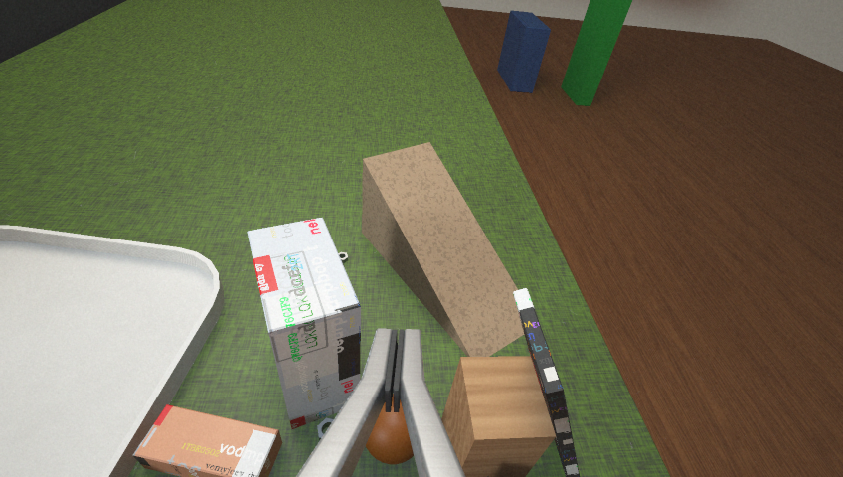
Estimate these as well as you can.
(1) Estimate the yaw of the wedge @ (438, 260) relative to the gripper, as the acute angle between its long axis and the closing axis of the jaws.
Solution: 54 deg
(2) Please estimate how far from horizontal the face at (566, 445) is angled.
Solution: 89 deg
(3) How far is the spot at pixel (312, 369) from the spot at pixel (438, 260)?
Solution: 6in
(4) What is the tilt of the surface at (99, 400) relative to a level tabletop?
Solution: 0 deg
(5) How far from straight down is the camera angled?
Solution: 49 deg
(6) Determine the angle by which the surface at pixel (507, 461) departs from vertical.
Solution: 0 deg
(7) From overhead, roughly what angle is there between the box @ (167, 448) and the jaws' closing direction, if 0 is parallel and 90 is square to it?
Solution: 9 deg
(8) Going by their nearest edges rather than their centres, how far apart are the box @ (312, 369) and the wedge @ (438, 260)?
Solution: 3in
